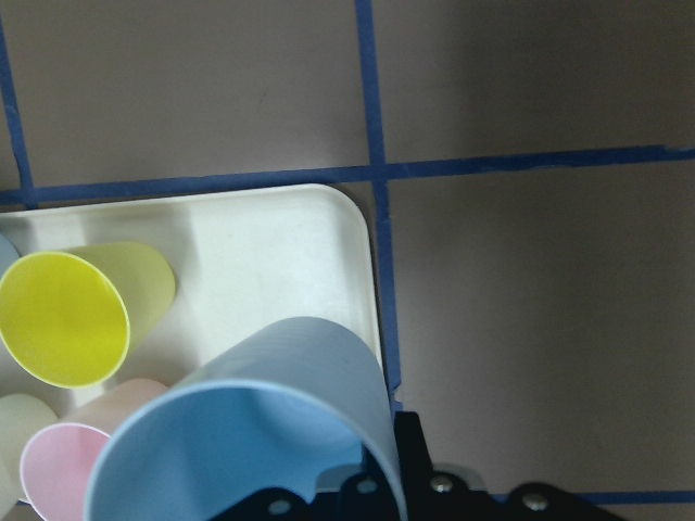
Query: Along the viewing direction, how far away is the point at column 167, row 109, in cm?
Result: The camera is separated from the point at column 167, row 109 by 32.6 centimeters.
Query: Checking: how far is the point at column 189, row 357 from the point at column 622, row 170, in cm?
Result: The vector from the point at column 189, row 357 to the point at column 622, row 170 has a length of 31.6 centimeters.
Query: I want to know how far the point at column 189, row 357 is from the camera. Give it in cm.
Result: The point at column 189, row 357 appears at a camera distance of 36.7 centimeters.
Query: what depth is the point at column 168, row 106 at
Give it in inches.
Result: The distance between the lens and the point at column 168, row 106 is 12.8 inches.
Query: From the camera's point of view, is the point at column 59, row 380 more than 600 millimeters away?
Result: no
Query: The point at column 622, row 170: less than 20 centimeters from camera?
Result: no
